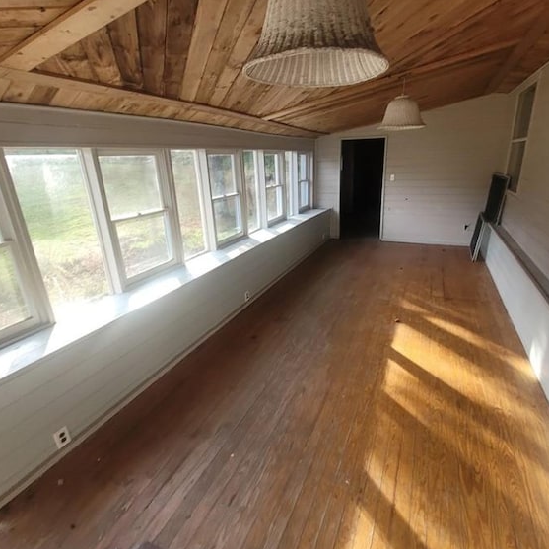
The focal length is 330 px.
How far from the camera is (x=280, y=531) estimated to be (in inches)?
66.0

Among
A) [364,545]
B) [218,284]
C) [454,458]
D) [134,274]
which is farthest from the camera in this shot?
[218,284]

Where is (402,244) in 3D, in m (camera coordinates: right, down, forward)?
(2.59, -0.60, 6.63)

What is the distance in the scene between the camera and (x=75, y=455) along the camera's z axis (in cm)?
216

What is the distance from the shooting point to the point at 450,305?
13.2ft

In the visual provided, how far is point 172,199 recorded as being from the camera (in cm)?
309

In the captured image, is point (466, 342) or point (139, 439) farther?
point (466, 342)

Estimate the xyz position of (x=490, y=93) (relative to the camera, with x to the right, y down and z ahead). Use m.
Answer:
(3.64, -3.05, 5.47)

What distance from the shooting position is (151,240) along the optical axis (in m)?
3.02

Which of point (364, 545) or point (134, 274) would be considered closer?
point (364, 545)

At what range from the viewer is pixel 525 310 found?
10.2 feet

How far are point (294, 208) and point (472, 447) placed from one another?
4.75m

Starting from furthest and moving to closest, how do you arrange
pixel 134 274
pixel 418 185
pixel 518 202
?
pixel 418 185
pixel 518 202
pixel 134 274

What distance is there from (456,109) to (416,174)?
4.06 ft

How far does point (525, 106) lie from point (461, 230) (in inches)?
87.0

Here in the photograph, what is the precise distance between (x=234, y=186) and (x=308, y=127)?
195 centimetres

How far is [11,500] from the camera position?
75.0 inches

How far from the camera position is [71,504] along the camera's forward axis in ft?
6.15

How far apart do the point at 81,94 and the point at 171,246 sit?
4.90 feet

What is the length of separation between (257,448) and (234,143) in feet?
10.5

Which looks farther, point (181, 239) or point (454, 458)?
point (181, 239)

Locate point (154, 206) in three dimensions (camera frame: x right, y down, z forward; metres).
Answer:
(-1.06, -0.61, 3.00)

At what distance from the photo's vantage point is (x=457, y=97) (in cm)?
537
